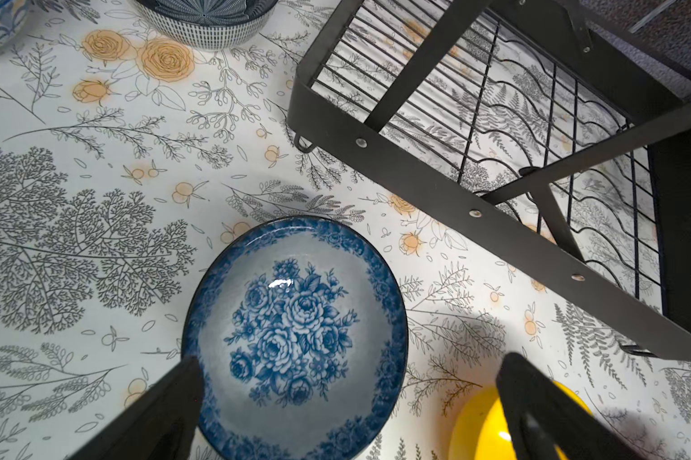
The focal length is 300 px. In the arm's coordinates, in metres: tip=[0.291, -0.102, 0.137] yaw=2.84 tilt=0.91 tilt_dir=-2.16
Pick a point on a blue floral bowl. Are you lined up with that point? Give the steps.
Blue floral bowl: pixel (296, 324)
Where the gripper would land if lowered straight down: (285, 347)
Offset right in the image ≈ 0.006 m
Offset up in the image ≈ 0.012 m
Image right, in the arm's axes = (cos(yaw), sin(yaw)) = (cos(2.84), sin(2.84)) = (-0.955, 0.297)
Image up, in the arm's axes = (-sin(yaw), cos(yaw)) = (-0.297, -0.955)
Move = offset right × image right + offset up × image up = 0.006 × (-0.955, 0.297) + 0.012 × (-0.297, -0.955) = (-0.009, -0.010) m
New position = tip + move = (0.291, -0.102) + (-0.009, -0.010) = (0.282, -0.112) m
Distance to move = √((-0.009)² + (-0.010)²) = 0.013 m
Lined up (within 0.02 m)? 0.013 < 0.02, so yes
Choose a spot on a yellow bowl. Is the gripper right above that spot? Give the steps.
Yellow bowl: pixel (480, 446)
Where the gripper would land if lowered straight down: (285, 347)
Offset right in the image ≈ 0.105 m
Offset up in the image ≈ -0.048 m
Image right, in the arm's axes = (cos(yaw), sin(yaw)) = (cos(2.84), sin(2.84)) = (-0.955, 0.297)
Image up, in the arm's axes = (-sin(yaw), cos(yaw)) = (-0.297, -0.955)
Move = offset right × image right + offset up × image up = 0.105 × (-0.955, 0.297) + (-0.048) × (-0.297, -0.955) = (-0.086, 0.077) m
New position = tip + move = (0.291, -0.102) + (-0.086, 0.077) = (0.205, -0.025) m
Distance to move = √((-0.086)² + 0.077²) = 0.115 m
Lined up (within 0.02 m)? 0.115 ≥ 0.02, so no
